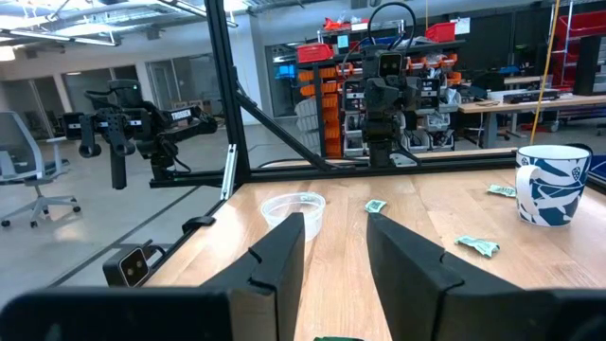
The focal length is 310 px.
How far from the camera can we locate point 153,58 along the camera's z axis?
5.39m

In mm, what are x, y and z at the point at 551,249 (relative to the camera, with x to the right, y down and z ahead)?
(322, 100, 395)

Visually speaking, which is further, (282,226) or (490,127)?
(490,127)

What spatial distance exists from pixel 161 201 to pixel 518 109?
346.2 cm

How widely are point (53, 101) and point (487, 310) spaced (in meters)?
7.06

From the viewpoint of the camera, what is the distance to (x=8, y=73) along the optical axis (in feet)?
16.95

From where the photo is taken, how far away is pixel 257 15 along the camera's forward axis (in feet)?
17.11

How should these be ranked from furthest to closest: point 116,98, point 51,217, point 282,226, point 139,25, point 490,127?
point 139,25
point 51,217
point 490,127
point 116,98
point 282,226

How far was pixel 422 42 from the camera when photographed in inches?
88.60

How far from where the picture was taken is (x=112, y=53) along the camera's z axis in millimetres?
5347

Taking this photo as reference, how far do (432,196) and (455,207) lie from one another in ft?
0.20

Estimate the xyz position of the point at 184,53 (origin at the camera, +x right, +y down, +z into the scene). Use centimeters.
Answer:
(-215.0, -213.0, 539.1)

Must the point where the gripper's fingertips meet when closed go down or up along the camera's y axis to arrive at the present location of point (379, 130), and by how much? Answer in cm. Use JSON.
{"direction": "up", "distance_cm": 12.0}

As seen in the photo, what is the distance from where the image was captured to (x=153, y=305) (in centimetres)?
3.5

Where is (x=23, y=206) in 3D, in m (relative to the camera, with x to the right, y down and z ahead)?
(-3.358, 0.388, 3.593)

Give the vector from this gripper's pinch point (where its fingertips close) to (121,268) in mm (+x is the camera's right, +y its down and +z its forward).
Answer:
(-246, 104, 279)

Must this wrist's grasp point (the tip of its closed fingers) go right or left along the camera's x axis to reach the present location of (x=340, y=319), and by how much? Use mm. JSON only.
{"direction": "right", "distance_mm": 27}

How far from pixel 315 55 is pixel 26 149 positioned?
3070mm

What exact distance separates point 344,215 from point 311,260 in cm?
15.2

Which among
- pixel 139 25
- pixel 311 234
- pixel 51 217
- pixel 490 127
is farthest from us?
pixel 139 25

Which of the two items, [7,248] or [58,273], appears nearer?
[58,273]

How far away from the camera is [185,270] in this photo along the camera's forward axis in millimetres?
446

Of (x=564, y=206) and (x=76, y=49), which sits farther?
(x=76, y=49)

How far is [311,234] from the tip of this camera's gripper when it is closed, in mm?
392

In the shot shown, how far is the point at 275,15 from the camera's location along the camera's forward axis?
519.2cm

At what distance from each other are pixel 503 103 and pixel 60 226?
4.14m

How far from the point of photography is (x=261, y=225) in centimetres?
55.9
